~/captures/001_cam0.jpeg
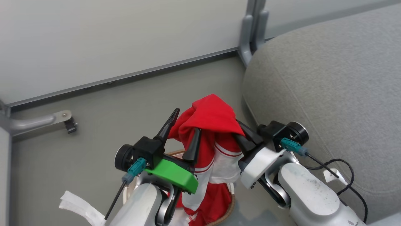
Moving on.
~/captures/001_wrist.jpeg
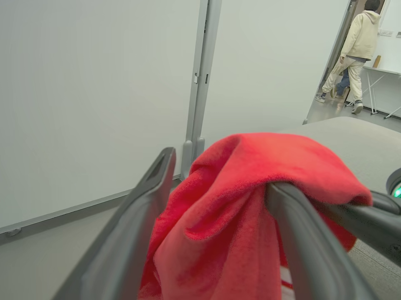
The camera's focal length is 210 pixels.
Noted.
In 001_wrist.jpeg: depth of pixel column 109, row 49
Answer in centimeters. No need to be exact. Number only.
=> 51
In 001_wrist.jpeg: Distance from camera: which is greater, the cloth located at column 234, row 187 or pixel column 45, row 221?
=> pixel column 45, row 221
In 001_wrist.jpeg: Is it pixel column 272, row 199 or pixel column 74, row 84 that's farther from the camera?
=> pixel column 74, row 84
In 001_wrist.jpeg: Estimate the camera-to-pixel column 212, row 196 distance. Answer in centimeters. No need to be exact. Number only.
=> 9
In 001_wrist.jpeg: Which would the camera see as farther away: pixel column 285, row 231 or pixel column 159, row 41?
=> pixel column 159, row 41
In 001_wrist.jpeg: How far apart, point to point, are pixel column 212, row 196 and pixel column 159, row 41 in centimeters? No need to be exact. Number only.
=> 60
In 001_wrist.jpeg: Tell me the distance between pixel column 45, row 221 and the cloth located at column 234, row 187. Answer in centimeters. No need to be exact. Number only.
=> 81
